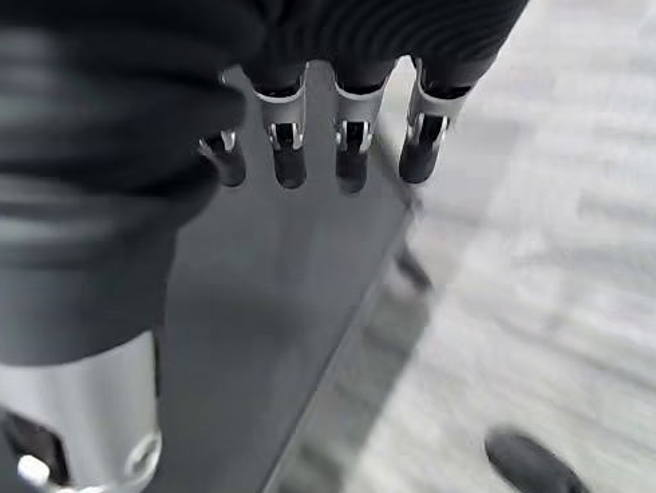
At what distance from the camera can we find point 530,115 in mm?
712

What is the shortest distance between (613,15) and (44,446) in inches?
35.82

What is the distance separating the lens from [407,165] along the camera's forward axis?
179 millimetres

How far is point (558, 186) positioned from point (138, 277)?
2.285 ft

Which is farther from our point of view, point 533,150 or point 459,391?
point 533,150

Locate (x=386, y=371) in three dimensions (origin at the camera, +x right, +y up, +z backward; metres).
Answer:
(0.092, -0.198, -0.653)

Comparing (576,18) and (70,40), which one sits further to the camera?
(576,18)

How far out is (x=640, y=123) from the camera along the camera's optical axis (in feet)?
2.07

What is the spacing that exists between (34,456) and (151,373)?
0.86 inches

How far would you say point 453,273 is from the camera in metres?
0.67

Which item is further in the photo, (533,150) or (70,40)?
(533,150)

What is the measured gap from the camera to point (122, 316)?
6.6 cm

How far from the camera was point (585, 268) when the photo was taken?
0.59 meters

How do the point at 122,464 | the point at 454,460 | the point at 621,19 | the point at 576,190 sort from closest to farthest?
the point at 122,464 → the point at 454,460 → the point at 576,190 → the point at 621,19

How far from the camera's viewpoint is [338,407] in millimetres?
669

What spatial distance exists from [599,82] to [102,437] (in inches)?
32.04

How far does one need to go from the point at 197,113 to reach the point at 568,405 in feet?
2.02

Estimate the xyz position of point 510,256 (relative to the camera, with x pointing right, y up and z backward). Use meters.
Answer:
(0.271, -0.016, -0.637)

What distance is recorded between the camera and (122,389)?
0.07 metres

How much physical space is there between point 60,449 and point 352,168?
14.7cm

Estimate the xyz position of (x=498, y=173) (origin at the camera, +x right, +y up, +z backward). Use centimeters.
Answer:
(27.3, 11.6, -69.8)

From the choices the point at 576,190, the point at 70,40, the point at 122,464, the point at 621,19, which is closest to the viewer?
the point at 70,40

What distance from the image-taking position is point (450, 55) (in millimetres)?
94
